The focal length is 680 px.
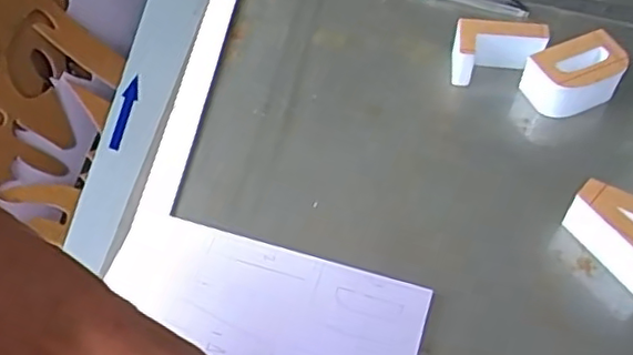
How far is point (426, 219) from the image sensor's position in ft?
1.841

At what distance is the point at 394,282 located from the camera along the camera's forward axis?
0.523 m

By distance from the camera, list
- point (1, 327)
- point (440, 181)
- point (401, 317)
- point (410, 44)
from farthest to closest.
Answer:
point (410, 44) > point (440, 181) > point (401, 317) > point (1, 327)

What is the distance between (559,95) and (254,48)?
0.961ft

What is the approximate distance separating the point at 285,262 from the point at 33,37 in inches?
43.73

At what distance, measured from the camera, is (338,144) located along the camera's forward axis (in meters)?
0.608

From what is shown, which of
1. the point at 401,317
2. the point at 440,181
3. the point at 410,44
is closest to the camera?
the point at 401,317

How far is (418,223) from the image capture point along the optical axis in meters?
0.559

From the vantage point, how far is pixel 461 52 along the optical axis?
2.012ft

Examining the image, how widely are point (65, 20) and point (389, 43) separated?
1047mm

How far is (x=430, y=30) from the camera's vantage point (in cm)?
69.3

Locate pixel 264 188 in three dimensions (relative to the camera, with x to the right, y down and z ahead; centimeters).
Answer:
(-4.5, 0.9, 58.0)

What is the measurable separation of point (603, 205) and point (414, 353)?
18.9cm

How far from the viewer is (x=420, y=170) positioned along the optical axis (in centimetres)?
58.8

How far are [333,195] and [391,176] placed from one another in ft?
0.177

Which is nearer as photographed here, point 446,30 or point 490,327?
point 490,327

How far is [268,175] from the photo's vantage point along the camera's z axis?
1.934ft

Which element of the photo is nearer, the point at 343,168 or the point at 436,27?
the point at 343,168

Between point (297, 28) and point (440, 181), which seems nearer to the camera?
point (440, 181)

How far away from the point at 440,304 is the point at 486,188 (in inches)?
4.81

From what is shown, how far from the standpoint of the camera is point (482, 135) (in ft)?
2.051

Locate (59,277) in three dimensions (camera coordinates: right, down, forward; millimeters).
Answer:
(-104, 41, 274)

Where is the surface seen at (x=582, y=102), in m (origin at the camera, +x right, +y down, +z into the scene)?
(0.244, -0.069, 0.622)
